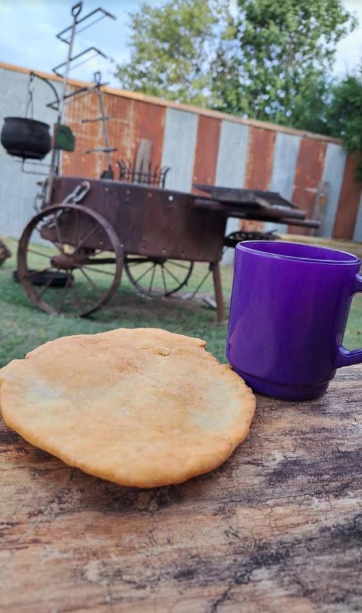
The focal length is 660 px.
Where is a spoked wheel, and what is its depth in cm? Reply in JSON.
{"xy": [69, 260], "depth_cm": 396.5}
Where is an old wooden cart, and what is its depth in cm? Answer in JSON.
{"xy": [127, 240], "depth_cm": 384.9}
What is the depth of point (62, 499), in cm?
168.2
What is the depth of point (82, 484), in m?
1.698
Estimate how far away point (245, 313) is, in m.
1.856
